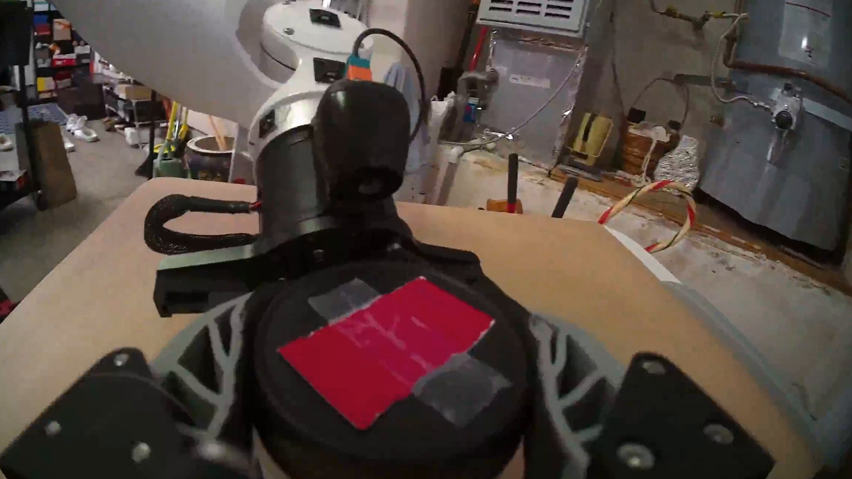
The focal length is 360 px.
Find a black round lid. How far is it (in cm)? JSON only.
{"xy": [411, 463], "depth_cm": 6.2}
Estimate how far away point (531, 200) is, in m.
1.18
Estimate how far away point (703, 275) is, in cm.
92.9
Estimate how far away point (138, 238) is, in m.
0.24
